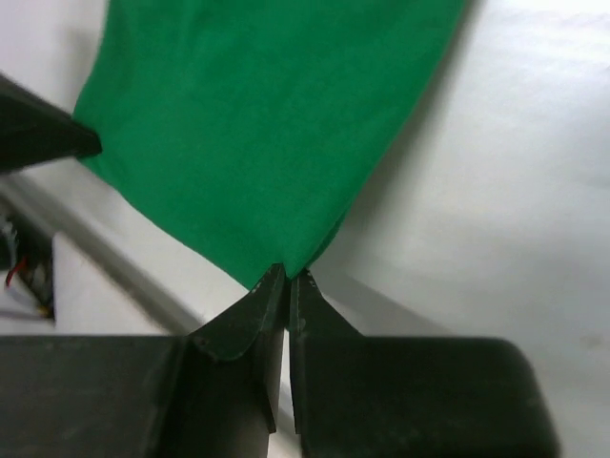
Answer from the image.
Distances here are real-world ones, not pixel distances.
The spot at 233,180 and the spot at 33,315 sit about 0.388 metres from each other.
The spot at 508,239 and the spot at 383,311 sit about 0.061 metres from each other.
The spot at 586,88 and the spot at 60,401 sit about 0.144 metres from each other.
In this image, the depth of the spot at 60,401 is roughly 0.031 metres.
